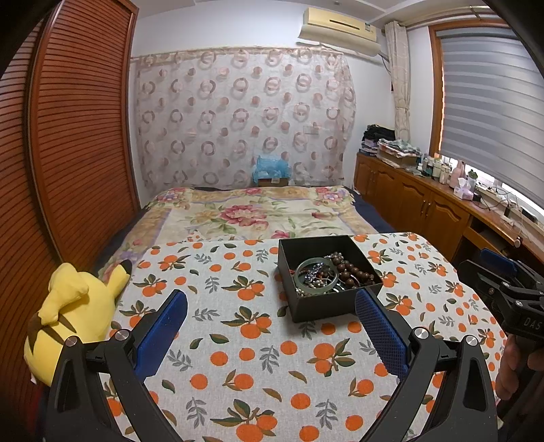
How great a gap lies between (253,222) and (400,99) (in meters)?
1.994

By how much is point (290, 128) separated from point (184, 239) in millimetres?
1634

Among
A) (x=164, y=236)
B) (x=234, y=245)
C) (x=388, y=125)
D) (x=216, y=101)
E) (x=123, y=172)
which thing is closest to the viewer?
(x=234, y=245)

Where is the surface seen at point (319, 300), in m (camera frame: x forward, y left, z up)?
(0.245, -0.059, -0.085)

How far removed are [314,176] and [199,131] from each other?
4.268 ft

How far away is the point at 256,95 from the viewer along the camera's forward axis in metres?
1.735

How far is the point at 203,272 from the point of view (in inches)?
13.73

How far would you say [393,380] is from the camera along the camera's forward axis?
17.8 centimetres

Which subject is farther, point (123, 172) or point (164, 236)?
point (123, 172)

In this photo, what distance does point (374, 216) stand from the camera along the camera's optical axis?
1221 mm

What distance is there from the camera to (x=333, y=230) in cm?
104.5

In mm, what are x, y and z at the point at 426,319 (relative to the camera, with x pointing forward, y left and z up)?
(251, -254, -144)

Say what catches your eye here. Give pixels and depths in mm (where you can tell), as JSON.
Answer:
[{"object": "yellow plush toy", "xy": [71, 313]}, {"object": "pale green bangle", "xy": [316, 275]}, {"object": "bed", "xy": [252, 213], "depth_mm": 1202}, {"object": "worktop", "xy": [238, 340], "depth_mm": 241}]

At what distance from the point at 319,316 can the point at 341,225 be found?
0.895 metres

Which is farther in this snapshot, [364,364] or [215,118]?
[215,118]

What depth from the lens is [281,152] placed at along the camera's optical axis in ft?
6.769

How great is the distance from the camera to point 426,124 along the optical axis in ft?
4.692

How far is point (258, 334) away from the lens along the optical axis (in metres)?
0.251
